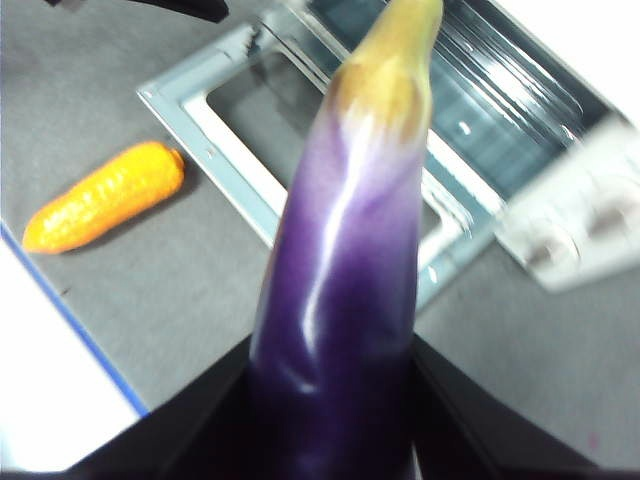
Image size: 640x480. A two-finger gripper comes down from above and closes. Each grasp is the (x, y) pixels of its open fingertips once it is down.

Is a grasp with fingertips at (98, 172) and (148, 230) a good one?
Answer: Yes

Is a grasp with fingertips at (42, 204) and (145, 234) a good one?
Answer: Yes

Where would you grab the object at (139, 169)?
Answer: [[98, 166], [139, 239]]

